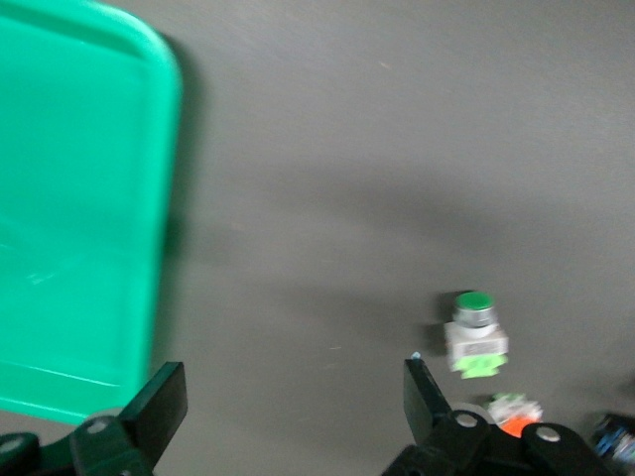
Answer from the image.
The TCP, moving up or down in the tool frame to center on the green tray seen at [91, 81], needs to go 6.4 inches up.
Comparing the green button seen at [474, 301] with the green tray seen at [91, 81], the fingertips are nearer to the green button.
